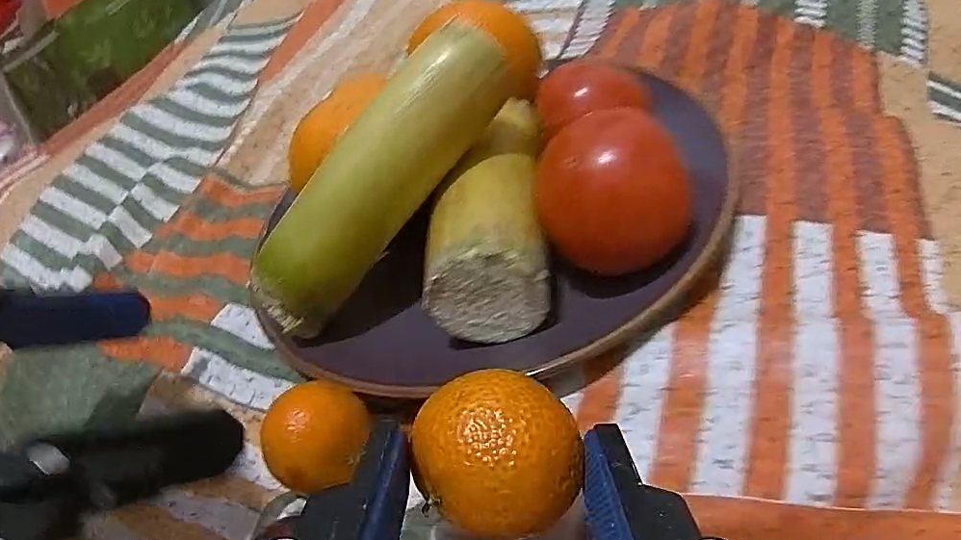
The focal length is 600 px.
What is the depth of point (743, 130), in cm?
23.1
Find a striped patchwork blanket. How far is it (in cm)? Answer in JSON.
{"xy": [948, 366], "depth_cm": 12.5}
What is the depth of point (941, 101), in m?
0.254
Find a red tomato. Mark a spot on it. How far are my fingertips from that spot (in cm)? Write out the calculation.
Where the fingertips would meet: at (495, 462), depth ≈ 12.9 cm
Red tomato: at (611, 179), depth ≈ 16.2 cm
Forward = object depth - fingertip depth = 16.2 - 12.9 = 3.3 cm
Right of the fingertips ≈ 3.3 cm
Down from the fingertips ≈ -7.0 cm
Straight-line distance = √(forward² + right² + down²) = √(3.3² + 3.3² + (-7.0)²) = 8.4 cm
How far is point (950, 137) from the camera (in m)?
0.194
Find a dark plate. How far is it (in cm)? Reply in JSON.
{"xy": [381, 344], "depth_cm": 19.7}
